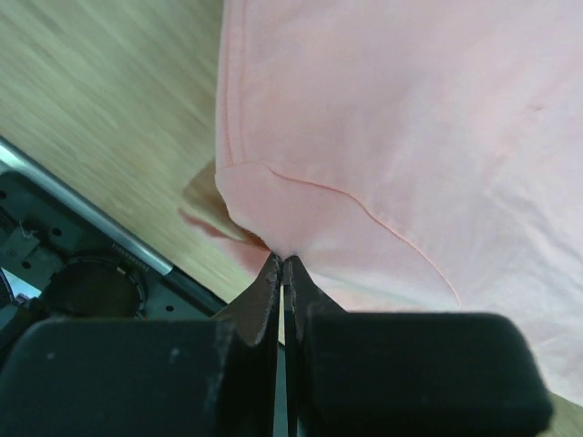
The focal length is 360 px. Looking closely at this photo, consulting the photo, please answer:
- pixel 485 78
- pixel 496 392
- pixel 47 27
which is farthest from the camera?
pixel 485 78

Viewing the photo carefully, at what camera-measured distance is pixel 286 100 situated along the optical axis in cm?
21.9

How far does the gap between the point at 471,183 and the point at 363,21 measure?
134 millimetres

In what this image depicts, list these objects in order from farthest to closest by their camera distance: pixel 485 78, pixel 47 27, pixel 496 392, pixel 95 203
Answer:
pixel 95 203 → pixel 485 78 → pixel 47 27 → pixel 496 392

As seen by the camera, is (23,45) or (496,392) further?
(23,45)

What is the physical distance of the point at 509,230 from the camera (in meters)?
0.276

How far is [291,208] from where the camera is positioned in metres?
0.248

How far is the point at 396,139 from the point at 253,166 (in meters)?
0.096

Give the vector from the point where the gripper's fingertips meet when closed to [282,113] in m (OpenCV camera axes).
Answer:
(-0.003, -0.085, 0.073)

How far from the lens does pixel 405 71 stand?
0.217 meters

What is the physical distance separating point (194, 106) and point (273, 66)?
57 millimetres

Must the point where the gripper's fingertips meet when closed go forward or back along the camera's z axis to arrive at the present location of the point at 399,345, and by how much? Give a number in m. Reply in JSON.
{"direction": "back", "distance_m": 0.116}

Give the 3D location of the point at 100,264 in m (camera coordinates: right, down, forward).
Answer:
(-0.143, 0.033, 0.265)

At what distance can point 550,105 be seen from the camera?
236mm

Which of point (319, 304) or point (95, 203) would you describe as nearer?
point (319, 304)

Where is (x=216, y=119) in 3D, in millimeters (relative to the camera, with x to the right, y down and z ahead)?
(-47, -62, 219)

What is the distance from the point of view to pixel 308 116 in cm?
22.4

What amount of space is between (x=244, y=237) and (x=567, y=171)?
0.793 ft

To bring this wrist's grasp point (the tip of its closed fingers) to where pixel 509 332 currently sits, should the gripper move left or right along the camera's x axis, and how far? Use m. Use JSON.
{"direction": "right", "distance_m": 0.024}

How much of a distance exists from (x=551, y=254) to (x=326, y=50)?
242mm

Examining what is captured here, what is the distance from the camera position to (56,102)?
22.0 centimetres

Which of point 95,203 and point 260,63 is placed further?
point 95,203

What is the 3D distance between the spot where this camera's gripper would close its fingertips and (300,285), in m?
0.040

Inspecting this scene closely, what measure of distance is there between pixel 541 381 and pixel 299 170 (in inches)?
8.42

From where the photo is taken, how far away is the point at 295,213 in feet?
0.818

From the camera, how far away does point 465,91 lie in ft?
0.739

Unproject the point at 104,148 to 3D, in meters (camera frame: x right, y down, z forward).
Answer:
(-0.125, -0.048, 0.235)
